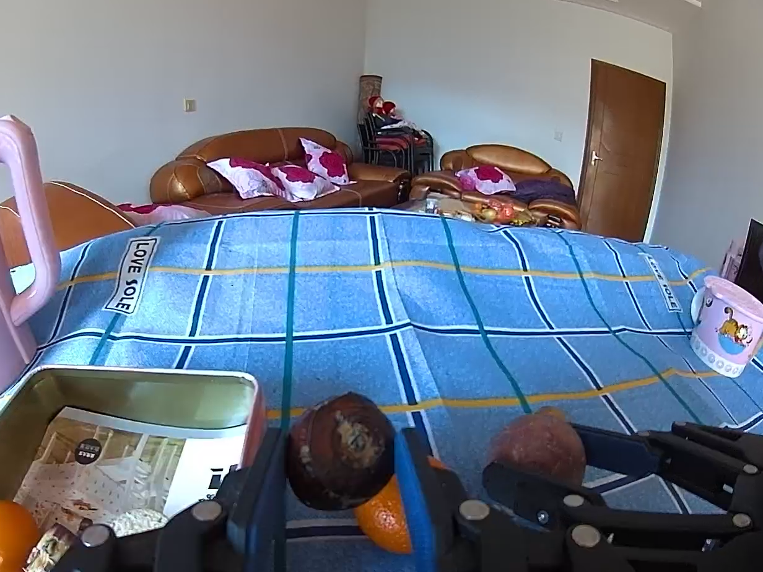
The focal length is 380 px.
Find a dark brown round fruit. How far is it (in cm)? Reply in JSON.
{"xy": [339, 457], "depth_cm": 11.2}
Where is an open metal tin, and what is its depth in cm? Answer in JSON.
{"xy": [134, 382], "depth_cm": 18.5}
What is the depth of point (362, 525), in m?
0.144
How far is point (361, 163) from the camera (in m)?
3.349
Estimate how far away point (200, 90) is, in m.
2.140
